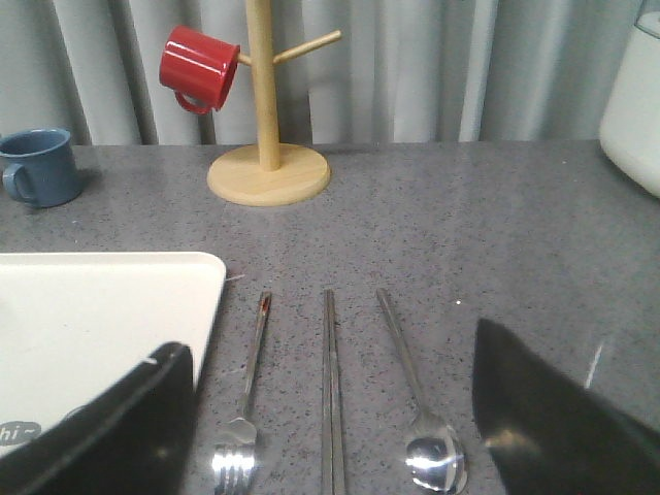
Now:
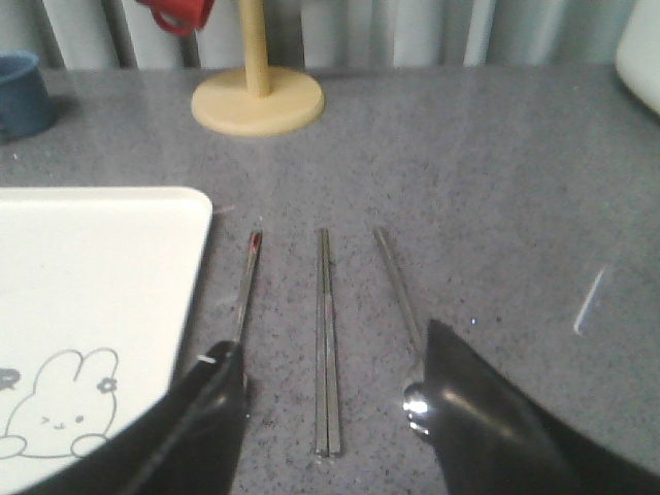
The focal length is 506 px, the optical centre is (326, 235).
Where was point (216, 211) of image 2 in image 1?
[228, 275]
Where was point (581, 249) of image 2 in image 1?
[573, 311]
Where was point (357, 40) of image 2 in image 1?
[360, 119]
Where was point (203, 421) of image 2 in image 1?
on the gripper
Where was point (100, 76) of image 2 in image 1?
[123, 151]
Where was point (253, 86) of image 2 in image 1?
[264, 160]
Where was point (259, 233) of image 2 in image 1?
[268, 296]
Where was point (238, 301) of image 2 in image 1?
[248, 359]
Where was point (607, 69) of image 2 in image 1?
[593, 145]
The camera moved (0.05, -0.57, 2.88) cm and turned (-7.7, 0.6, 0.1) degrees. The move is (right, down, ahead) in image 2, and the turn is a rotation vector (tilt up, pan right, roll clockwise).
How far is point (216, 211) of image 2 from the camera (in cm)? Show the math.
Same point in image 1: (228, 275)
Lens distortion: small
With the camera's turn undone = (228, 275) rotated by (7.7, -0.6, -0.1) degrees = (223, 207)
Shift in x = 223 - 216 = 7 px, too small to triangulate
Depth by eye ≈ 43.2 cm
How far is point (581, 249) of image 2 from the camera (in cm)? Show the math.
Same point in image 1: (573, 311)
Lens distortion: small
With the camera's turn undone = (573, 311) rotated by (7.7, -0.6, -0.1) degrees = (564, 242)
Shift in x = 564 - 581 = -17 px
Pixels from centre = 564 - 326 = 238 px
Depth = (focal length * move right - pixels from centre * move ahead) / shift = (506 * 0.05 - 238 * 2.88) / (-17) = (25.3 - 685.44) / (-17) = -660.14 / (-17) = 38.8 cm
